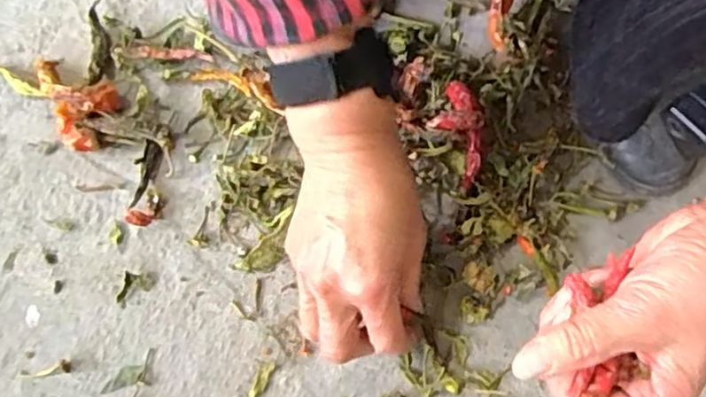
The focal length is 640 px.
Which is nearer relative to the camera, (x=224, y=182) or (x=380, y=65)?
(x=380, y=65)

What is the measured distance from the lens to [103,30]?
0.531m

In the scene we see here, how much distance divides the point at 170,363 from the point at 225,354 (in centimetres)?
3.7

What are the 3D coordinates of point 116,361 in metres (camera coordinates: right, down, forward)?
(-0.155, 0.109, 0.434)

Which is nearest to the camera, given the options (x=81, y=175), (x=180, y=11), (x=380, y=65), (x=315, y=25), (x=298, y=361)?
(x=315, y=25)

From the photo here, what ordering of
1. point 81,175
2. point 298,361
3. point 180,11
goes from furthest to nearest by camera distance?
point 180,11 → point 81,175 → point 298,361

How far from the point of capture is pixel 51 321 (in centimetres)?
44.9

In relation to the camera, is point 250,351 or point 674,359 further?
point 250,351

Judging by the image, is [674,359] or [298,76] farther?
[298,76]

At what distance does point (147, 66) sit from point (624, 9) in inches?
13.77

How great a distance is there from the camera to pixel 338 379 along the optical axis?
16.35 inches

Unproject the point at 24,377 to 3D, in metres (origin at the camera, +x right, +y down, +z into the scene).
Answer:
(-0.215, 0.120, 0.436)

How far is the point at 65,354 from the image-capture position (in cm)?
43.8

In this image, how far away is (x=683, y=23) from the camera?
0.245 metres

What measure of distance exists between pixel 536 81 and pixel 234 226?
24.3 cm

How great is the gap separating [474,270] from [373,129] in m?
0.133

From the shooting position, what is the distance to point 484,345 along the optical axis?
413 mm

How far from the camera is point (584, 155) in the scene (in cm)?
45.7

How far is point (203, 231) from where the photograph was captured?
46.3 centimetres

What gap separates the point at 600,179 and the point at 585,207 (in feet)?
0.086

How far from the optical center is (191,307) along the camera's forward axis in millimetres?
443

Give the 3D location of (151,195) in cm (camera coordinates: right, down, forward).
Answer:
(-14.1, 0.0, 47.5)

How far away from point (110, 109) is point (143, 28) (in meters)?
0.081
